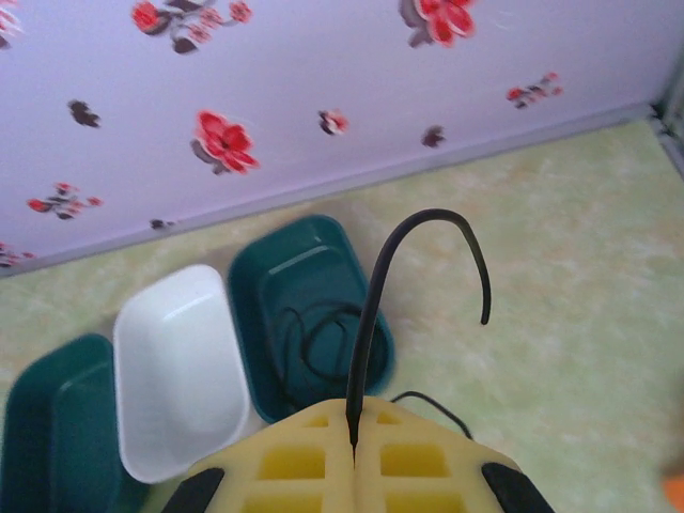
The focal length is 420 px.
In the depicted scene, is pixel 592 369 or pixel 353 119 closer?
pixel 592 369

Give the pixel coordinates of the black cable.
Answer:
(369, 310)

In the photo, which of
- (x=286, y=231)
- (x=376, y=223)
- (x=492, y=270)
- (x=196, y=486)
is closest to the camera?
(x=196, y=486)

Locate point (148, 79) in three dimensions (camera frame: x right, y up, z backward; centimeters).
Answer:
(-23.3, 21.0, -48.8)

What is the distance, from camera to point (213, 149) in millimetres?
588

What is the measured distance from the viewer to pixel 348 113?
55.1cm

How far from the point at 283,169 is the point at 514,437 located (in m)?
0.464

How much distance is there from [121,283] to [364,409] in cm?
69.2

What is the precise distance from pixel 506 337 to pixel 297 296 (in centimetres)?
26.4

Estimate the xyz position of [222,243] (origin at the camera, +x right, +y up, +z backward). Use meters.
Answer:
(-0.190, 0.022, -0.648)

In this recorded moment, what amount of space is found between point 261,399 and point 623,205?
1.558ft

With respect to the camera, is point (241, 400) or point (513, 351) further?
point (241, 400)

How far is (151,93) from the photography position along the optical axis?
50.6 cm

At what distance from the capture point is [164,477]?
0.430m

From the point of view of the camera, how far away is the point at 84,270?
2.329 feet

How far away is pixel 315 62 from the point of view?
1.590 feet

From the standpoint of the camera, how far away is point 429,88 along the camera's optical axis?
1.720ft

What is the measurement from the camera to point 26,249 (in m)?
0.763
